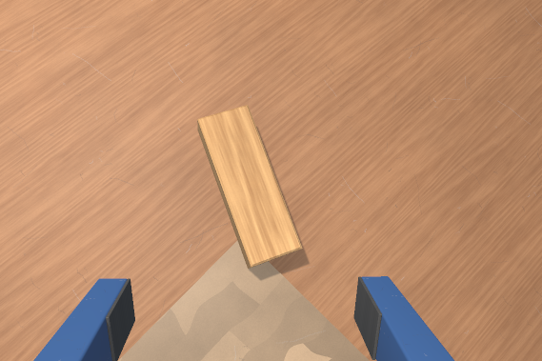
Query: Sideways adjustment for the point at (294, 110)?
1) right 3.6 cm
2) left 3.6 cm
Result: 1
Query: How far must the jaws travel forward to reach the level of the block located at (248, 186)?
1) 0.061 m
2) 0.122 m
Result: 2
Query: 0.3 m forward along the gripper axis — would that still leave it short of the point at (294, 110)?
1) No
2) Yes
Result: 1
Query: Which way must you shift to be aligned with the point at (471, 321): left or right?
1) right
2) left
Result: 1
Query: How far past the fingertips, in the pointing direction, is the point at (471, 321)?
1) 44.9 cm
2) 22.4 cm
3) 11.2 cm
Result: 3
